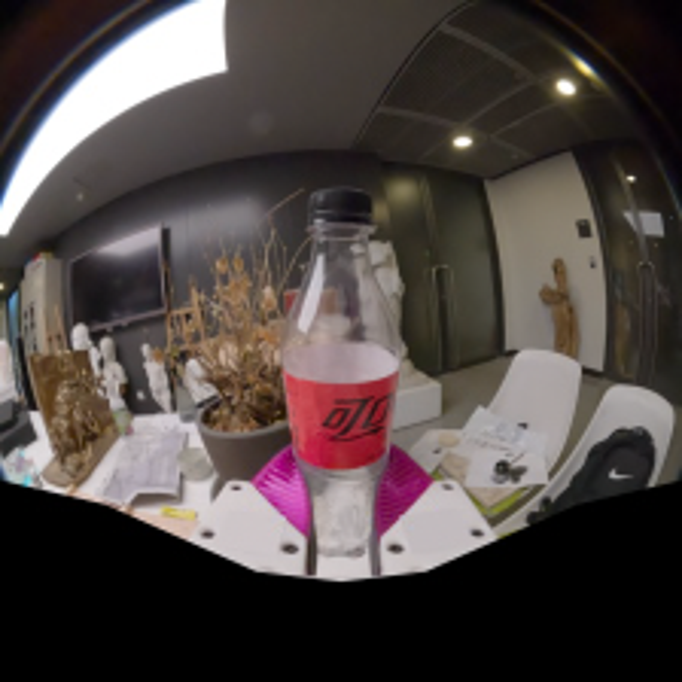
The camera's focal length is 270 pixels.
If I'm looking through this camera, how far away is the spot at pixel <452, 327>? Answer in m. Answer in JSON.
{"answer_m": 3.11}

what is distance of the white chair located at <549, 397> to the camera
Answer in m. Answer in JSON.
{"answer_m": 0.77}

The dark cap located at <342, 208> and the dark wall panel located at <184, 245>: distance? Answer in m. Answer in JSON.
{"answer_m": 2.66}

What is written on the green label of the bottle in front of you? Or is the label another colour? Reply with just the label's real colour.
Red

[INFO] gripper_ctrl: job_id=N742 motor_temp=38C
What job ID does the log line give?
The log line gives the job ID as N742.

How far is the dark cap located at <342, 208> from where the picture was taken? Answer in m. Answer in JSON.
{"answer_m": 0.09}

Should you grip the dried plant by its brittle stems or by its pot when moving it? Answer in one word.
Pot

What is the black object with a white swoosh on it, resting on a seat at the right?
A black backpack

